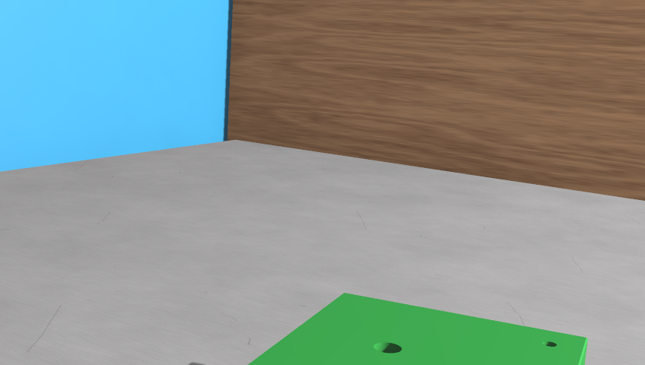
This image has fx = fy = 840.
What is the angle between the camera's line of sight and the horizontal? 10 deg
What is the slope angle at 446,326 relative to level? 0 deg
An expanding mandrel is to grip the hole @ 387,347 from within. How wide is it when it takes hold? 0.9 centimeters
